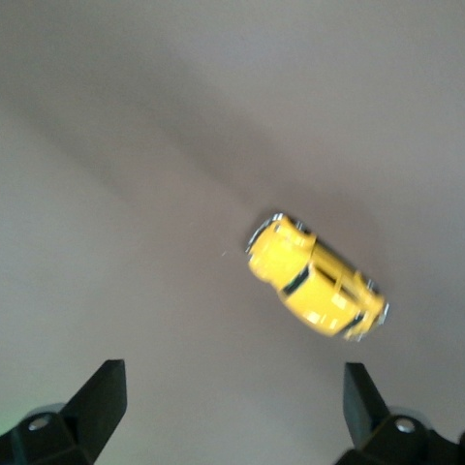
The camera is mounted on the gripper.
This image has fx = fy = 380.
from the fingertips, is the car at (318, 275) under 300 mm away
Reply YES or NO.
YES.

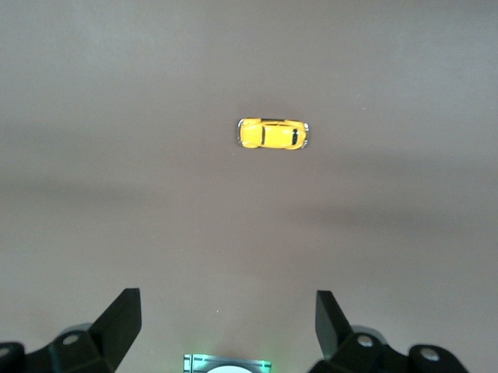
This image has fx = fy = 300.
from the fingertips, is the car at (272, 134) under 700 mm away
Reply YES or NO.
YES.

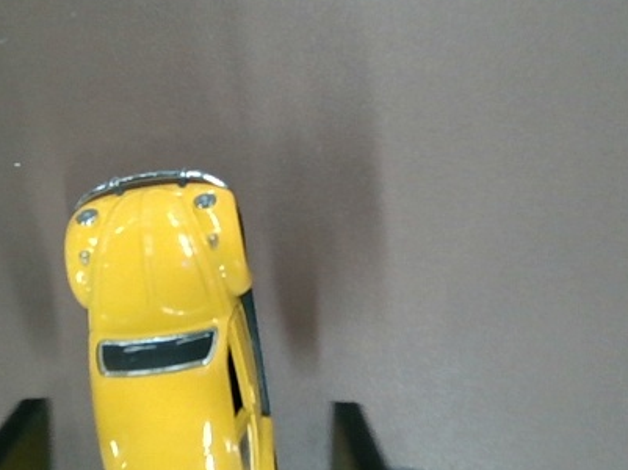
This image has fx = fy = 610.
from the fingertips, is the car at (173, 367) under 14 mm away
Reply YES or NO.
NO.

